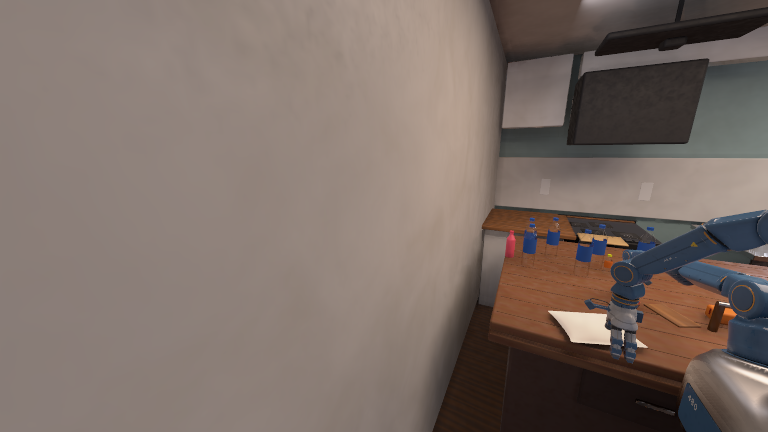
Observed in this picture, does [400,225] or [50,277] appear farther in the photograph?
[400,225]

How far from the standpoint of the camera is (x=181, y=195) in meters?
0.31

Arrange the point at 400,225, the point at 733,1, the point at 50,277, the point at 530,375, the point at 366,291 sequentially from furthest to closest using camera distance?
the point at 733,1 → the point at 530,375 → the point at 400,225 → the point at 366,291 → the point at 50,277

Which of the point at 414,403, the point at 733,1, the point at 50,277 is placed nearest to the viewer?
the point at 50,277

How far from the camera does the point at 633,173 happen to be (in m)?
2.95

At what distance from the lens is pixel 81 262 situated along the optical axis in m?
0.25

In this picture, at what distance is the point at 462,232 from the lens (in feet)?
6.12

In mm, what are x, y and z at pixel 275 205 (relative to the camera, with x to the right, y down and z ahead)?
(-174, -17, 432)

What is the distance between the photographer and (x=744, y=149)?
8.488 feet

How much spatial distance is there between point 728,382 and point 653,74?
8.114 feet

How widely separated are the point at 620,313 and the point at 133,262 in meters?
1.08

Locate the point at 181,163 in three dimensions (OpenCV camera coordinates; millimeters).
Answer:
(-232, -60, 309)

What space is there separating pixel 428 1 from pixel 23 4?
98.8 centimetres

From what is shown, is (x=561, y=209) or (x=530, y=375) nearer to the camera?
(x=530, y=375)

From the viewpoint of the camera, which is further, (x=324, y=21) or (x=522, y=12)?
(x=522, y=12)

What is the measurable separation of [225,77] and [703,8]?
337.4cm

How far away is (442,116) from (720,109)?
3373 millimetres

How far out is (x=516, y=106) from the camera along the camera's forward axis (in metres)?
2.97

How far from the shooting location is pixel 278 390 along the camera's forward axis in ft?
1.58

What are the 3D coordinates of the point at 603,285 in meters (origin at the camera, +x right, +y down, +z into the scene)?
(1.291, 0.409, 1.582)

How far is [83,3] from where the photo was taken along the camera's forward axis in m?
0.23

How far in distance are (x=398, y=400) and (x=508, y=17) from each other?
268.0cm

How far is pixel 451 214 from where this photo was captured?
4.978 ft
